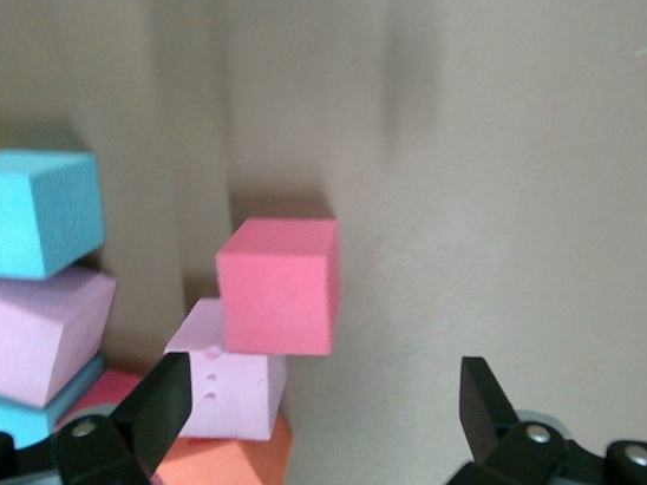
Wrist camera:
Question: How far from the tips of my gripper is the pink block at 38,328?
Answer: 0.196m

